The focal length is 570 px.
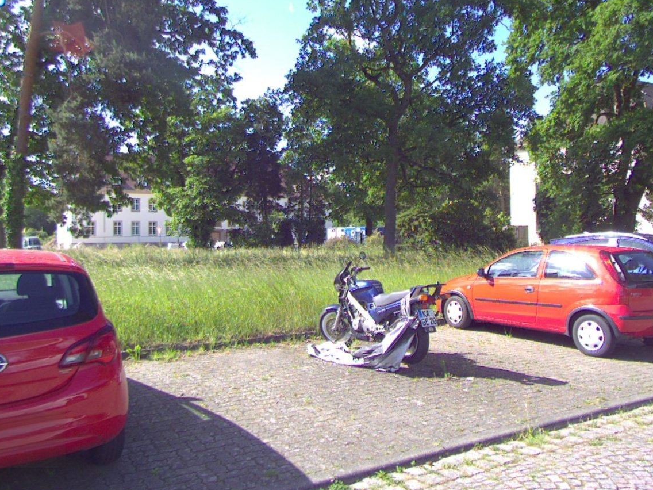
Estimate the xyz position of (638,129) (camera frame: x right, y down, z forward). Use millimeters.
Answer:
(14053, -5018, 26301)

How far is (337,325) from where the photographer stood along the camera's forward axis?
7.97m

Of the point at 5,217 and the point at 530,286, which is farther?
the point at 5,217

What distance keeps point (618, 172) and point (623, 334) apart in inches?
875

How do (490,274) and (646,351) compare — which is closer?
(646,351)

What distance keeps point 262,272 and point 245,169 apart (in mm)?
44126

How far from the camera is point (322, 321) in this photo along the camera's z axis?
27.4ft

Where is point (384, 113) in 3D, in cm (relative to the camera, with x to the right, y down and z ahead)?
(265, -580, 2580)

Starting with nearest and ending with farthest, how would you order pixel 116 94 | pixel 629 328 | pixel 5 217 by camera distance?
pixel 629 328 → pixel 116 94 → pixel 5 217

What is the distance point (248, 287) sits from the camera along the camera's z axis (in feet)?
30.2

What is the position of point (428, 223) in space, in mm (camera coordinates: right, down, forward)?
(6415, -1347, 36337)

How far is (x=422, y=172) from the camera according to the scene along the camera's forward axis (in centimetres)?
3477

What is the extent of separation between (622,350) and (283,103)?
20.2 metres

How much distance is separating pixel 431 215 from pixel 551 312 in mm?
28327

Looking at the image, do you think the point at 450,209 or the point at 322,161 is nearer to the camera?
the point at 322,161

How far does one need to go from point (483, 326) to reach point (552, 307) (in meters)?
2.03

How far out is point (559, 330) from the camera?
8.16m

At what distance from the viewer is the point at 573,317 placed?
7.91 meters

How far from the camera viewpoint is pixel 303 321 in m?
9.09

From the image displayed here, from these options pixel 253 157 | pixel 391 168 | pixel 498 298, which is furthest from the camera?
pixel 253 157

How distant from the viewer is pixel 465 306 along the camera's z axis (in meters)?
9.59

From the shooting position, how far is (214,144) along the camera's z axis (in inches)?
2103

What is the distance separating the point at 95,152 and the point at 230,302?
51.8 feet
